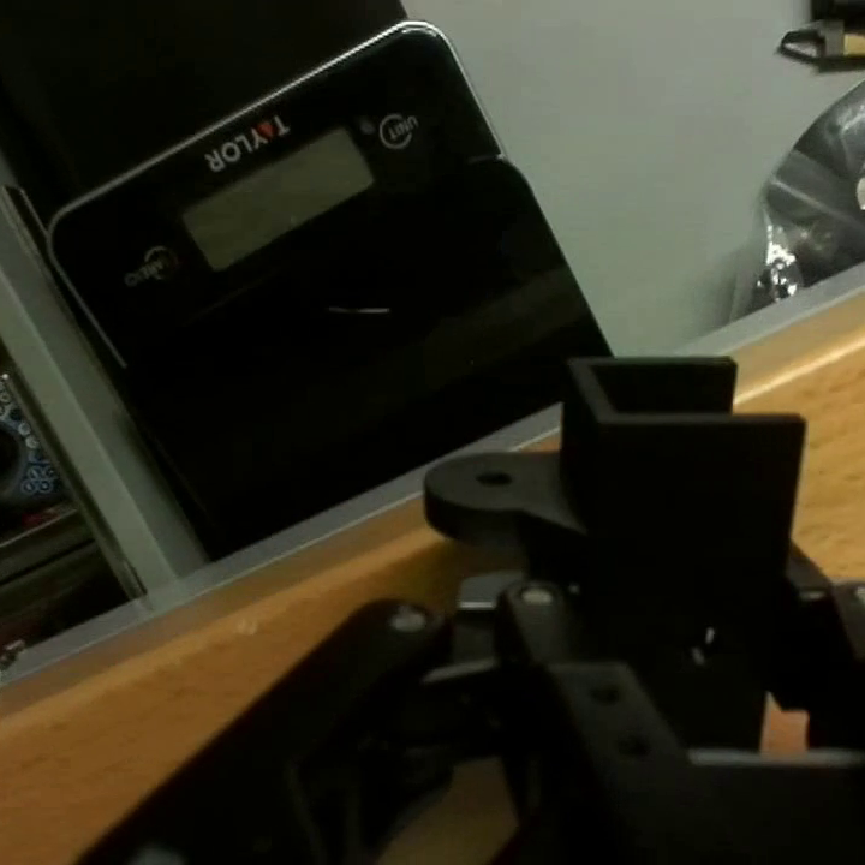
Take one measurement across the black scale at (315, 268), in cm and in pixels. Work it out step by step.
Real size ~ 15.1 cm
Edges: (128, 403), (527, 185)
Size in the image = sqrt((527 - 128)**2 + (403 - 185)**2) = 455 px
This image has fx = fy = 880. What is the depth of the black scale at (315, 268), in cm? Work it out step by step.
Depth = focal length * real size / size in the image = 880 * 15.1 / 455 = 29.2 cm
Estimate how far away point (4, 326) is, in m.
0.28
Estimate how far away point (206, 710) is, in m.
0.20
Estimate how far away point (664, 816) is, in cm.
7.6
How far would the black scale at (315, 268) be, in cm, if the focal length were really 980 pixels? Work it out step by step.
Depth = focal length * real size / size in the image = 980 * 15.1 / 455 = 32.5 cm
